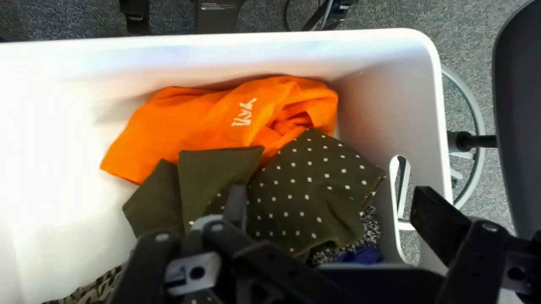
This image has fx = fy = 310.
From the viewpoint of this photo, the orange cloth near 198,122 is 28.1 cm away.
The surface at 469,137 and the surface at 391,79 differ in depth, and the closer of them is the surface at 391,79.
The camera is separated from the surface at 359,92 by 31.3 cm.
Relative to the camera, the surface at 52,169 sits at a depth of 31.0 cm.
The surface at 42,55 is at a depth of 17.4 cm.
